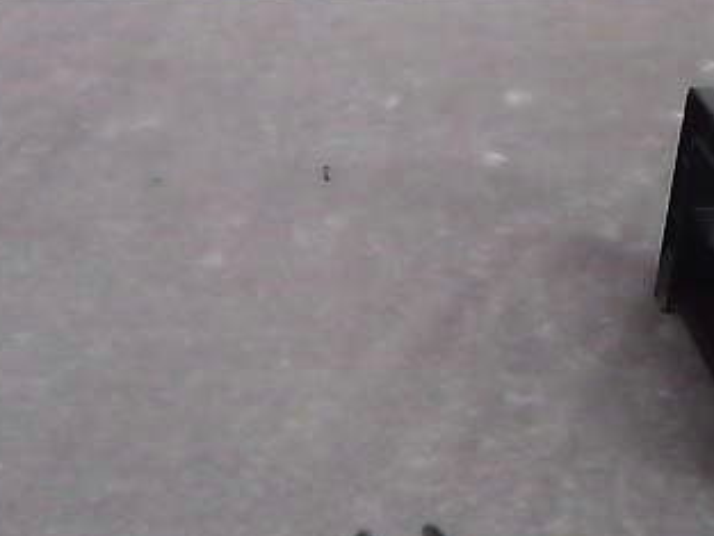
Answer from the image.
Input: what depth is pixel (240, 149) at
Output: approx. 493 millimetres
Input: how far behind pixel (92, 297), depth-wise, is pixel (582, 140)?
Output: approx. 101 millimetres
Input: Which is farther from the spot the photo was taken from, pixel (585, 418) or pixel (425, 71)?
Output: pixel (425, 71)
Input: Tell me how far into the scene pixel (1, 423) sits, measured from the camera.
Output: approx. 325 millimetres
